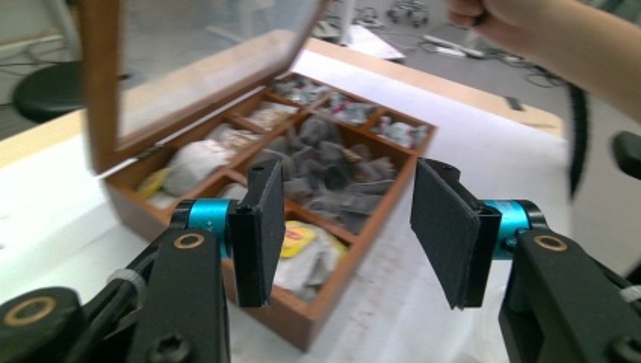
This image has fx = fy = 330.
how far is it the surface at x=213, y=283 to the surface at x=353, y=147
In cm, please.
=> 28.6 centimetres
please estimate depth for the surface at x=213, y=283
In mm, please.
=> 61 millimetres
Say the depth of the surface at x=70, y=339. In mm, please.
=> 54 millimetres
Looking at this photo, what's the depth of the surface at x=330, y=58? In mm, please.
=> 625 millimetres
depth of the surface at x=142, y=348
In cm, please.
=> 4.8 centimetres
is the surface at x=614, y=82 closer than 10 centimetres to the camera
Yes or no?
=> No
